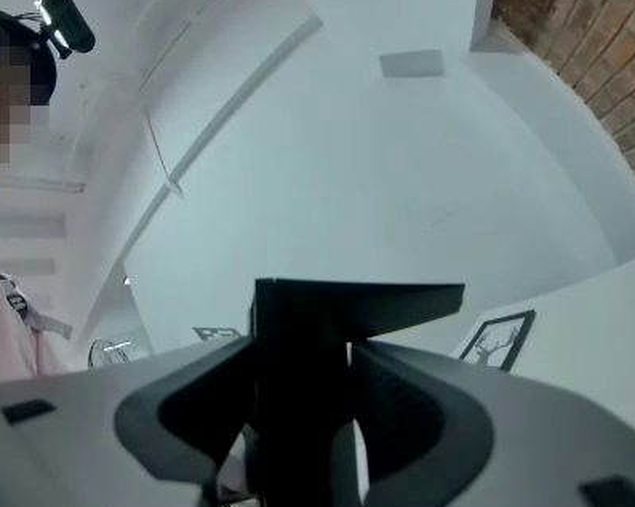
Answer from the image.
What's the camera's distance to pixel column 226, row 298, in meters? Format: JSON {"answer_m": 1.218}
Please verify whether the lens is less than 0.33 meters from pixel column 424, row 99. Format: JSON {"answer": false}
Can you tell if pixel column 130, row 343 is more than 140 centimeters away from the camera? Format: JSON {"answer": true}
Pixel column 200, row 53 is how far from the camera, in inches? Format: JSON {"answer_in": 44.3}
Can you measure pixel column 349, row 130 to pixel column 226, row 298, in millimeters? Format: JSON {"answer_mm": 1008}
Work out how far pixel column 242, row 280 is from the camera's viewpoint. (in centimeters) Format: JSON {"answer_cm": 115.8}
